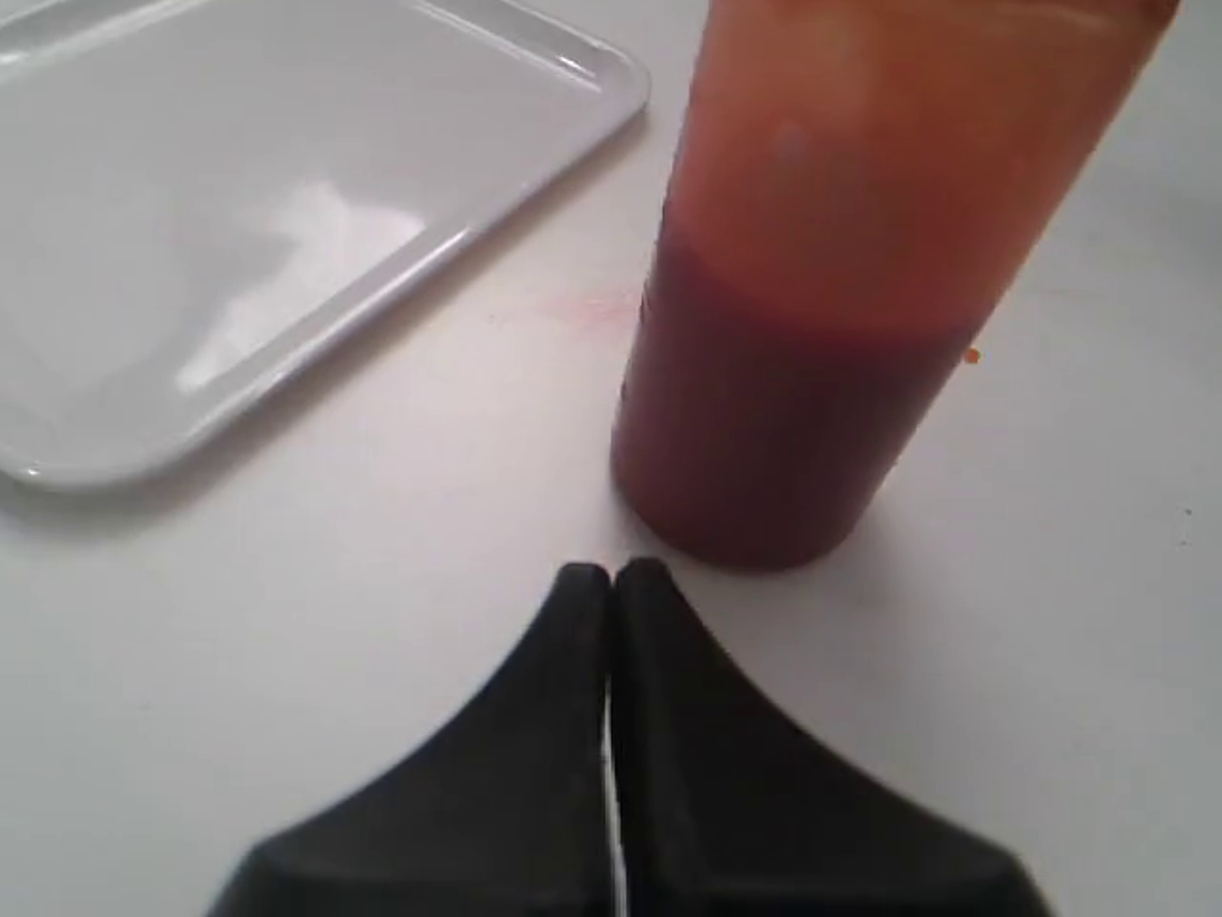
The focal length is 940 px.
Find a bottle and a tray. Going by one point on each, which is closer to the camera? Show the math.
Bottle: pixel (860, 251), depth ≈ 14.9 cm
Tray: pixel (251, 251), depth ≈ 28.5 cm
Compare the depths: 14.9 < 28.5
Answer: bottle
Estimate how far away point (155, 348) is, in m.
0.257
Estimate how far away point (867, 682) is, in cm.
22.3
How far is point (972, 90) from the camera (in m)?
0.126
